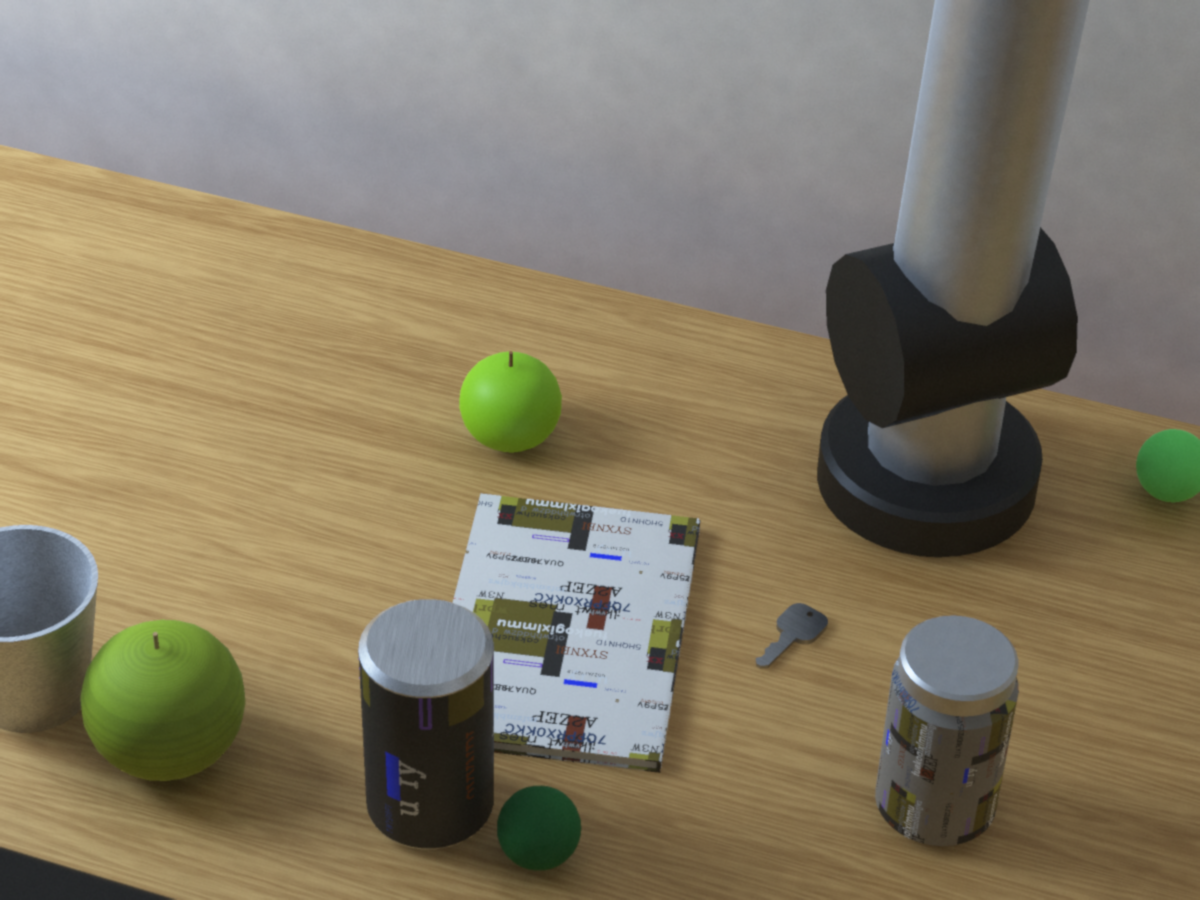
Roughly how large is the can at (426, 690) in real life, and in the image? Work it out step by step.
Physical size ≈ 13.3 cm
Endpoints: (426, 599), (426, 849)
Size in the image = 849 - 599 = 250 px
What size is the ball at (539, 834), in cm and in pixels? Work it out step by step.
Physical size ≈ 4.2 cm
Endpoints: (539, 785), (539, 870)
Size in the image = 870 - 785 = 85 px
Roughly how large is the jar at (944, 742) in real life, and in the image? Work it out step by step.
Physical size ≈ 12.2 cm
Endpoints: (926, 843), (967, 617)
Size in the image = √((967 - 926)² + (843 - 617)²) = 230 px
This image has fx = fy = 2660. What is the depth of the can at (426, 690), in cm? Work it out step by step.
Distance from the camera = focal length · physical size / size in the image = 2660 · 13.3 / 250 = 141.5 cm
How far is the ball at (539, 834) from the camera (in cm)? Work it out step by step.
Distance from the camera = focal length · physical size / size in the image = 2660 · 4.2 / 85 = 131.4 cm
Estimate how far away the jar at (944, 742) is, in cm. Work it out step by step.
Distance from the camera = focal length · physical size / size in the image = 2660 · 12.2 / 230 = 141.1 cm
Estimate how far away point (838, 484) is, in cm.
152.6
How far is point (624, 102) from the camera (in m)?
1.738
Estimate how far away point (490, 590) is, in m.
1.482
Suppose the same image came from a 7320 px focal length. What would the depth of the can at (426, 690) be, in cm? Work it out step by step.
Distance from the camera = focal length · physical size / size in the image = 7320 · 13.3 / 250 = 389.4 cm
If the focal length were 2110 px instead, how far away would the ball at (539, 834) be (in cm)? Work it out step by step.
Distance from the camera = focal length · physical size / size in the image = 2110 · 4.2 / 85 = 104.3 cm
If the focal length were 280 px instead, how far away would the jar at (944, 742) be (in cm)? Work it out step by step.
Distance from the camera = focal length · physical size / size in the image = 280 · 12.2 / 230 = 14.9 cm
